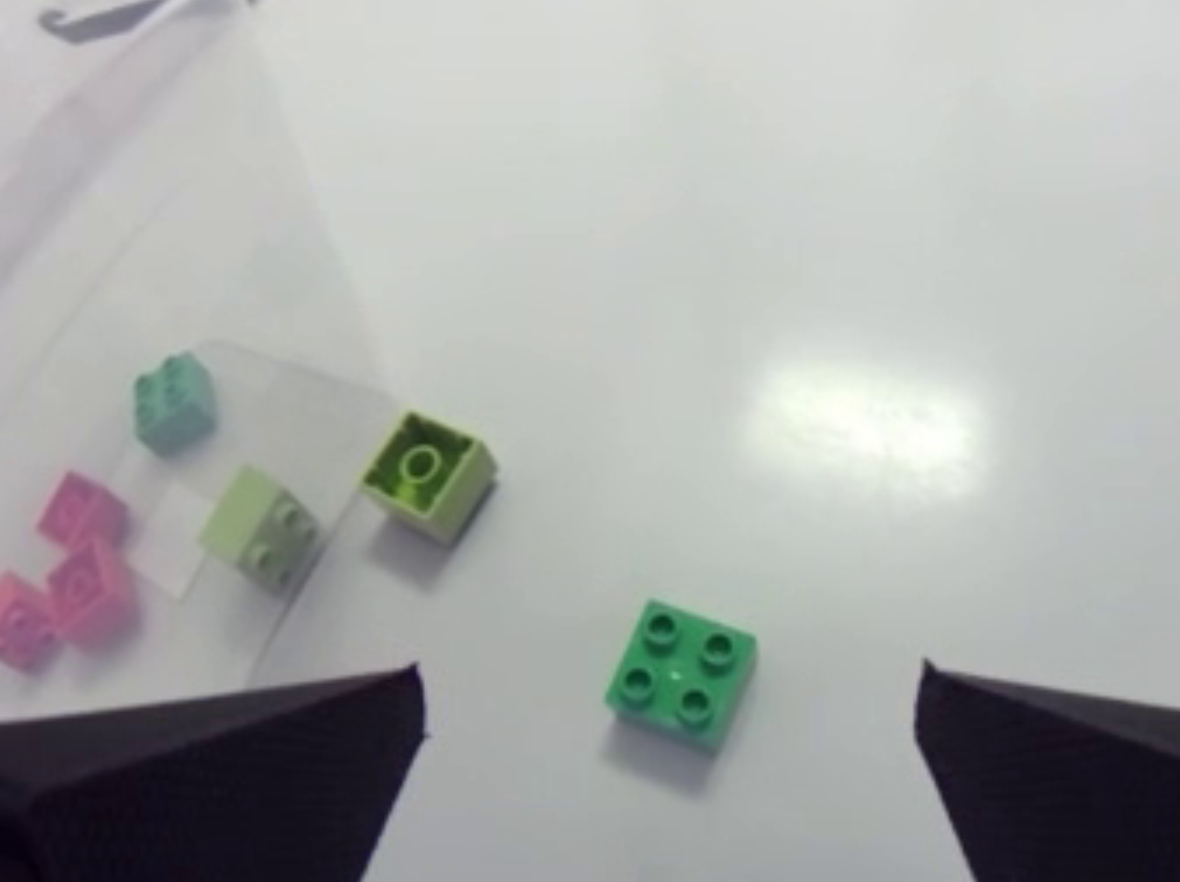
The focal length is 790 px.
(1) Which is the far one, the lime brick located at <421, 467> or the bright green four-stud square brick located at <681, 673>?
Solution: the lime brick
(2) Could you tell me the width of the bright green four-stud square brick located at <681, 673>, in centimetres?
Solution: 3.4 cm
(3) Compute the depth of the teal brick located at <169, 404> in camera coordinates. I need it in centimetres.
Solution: 17.0 cm
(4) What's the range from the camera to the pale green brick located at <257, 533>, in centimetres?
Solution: 22.3 cm
